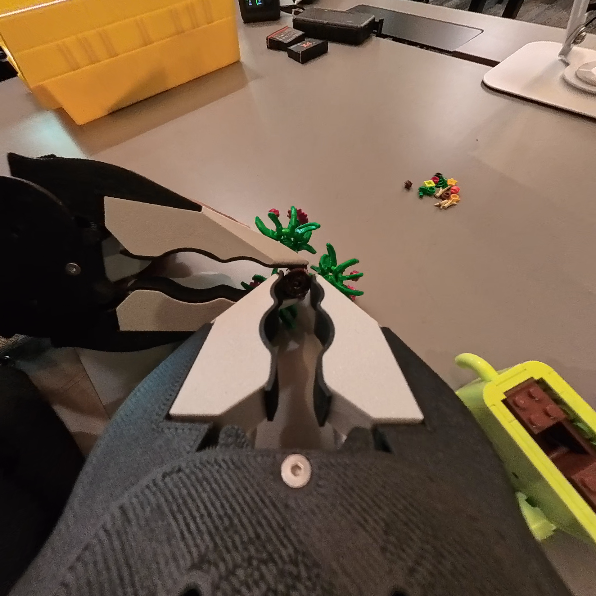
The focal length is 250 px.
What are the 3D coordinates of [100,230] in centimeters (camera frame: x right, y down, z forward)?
(-9.2, -3.1, 11.7)

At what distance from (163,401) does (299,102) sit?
392 millimetres

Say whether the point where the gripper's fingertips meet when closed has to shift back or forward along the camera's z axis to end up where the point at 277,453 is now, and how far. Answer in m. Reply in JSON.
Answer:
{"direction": "back", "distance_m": 0.100}

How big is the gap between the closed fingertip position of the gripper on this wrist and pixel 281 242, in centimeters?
2.3

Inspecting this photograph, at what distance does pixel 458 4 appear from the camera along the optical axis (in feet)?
7.616

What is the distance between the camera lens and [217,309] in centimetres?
14.0

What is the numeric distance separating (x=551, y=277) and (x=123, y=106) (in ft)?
1.725

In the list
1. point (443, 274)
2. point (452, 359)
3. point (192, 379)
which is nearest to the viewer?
point (192, 379)

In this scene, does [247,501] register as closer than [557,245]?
Yes

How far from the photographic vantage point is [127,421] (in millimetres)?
62

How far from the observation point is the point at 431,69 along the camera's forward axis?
0.354 m

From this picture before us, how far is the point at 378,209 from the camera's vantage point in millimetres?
230

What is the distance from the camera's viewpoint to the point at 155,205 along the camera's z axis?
0.116 m

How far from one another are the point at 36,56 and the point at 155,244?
1.161ft

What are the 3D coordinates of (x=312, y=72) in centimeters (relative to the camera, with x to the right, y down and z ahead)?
(2.1, -33.4, 37.0)

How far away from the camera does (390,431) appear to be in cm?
6.1

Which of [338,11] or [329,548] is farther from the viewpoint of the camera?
[338,11]

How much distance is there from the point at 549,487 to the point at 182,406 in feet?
0.462

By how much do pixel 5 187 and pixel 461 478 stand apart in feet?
0.576

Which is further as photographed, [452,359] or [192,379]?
[452,359]

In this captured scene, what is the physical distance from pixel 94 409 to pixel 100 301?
0.292 ft

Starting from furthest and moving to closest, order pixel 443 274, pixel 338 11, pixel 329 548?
pixel 338 11 → pixel 443 274 → pixel 329 548

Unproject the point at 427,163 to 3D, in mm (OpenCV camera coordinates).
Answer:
(133, -138, 257)

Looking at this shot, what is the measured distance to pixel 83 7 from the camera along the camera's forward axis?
0.269 metres

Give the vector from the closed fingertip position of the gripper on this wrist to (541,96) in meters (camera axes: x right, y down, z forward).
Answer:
(0.286, -0.223, 0.141)

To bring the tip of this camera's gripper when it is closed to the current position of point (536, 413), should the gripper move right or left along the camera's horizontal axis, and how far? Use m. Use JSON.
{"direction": "right", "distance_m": 0.103}

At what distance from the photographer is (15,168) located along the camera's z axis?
10.0 cm
